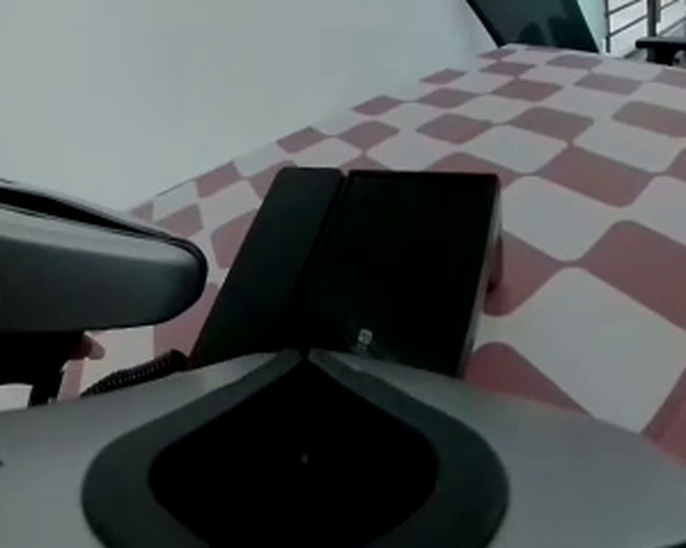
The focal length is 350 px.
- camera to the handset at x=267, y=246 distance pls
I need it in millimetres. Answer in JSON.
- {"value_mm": 171}
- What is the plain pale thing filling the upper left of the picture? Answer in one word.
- Wall
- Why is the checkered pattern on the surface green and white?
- The checkered pattern is actually a reddish-pink and white, not green and white.
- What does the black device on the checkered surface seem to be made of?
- It seems to be made of plastic.
